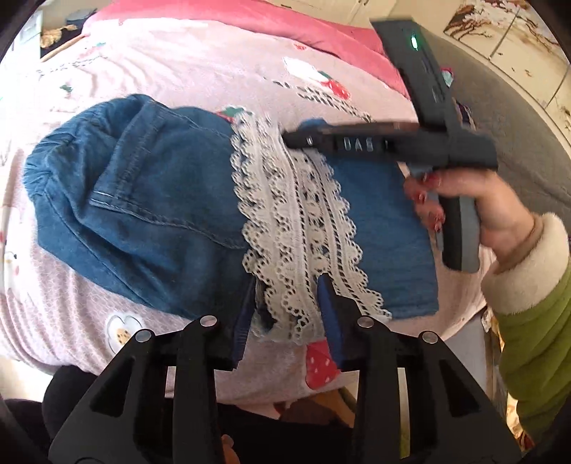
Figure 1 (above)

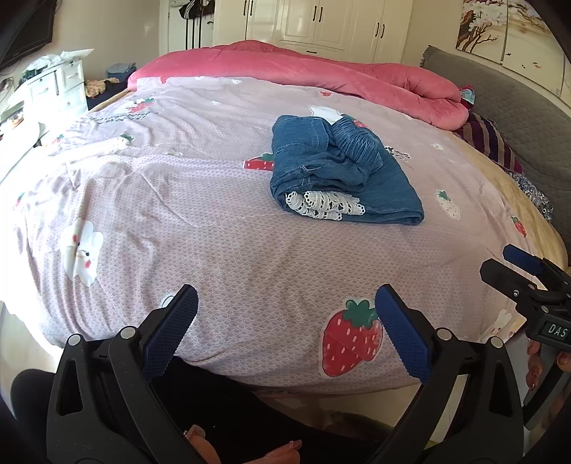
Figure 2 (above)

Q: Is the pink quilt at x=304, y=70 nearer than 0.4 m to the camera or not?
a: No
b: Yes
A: a
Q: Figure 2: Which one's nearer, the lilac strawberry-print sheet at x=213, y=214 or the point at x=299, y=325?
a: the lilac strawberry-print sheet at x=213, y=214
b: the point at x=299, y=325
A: b
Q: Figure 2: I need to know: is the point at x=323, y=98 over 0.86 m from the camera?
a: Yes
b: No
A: b
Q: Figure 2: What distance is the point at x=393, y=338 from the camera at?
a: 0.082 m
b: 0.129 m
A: a
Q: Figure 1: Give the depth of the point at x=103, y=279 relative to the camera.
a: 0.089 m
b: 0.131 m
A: a
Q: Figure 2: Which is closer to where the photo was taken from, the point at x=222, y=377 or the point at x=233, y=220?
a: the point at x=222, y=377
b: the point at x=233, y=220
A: a
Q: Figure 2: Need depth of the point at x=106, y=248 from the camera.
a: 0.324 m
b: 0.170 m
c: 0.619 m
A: b
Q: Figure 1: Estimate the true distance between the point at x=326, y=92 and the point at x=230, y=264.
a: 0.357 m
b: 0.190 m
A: a
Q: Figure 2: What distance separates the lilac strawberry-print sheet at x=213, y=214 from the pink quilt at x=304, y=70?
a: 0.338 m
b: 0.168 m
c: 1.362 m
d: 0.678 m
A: d
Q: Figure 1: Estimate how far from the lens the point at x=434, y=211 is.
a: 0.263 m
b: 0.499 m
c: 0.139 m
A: c
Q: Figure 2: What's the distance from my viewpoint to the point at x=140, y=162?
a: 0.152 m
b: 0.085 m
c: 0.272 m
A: c
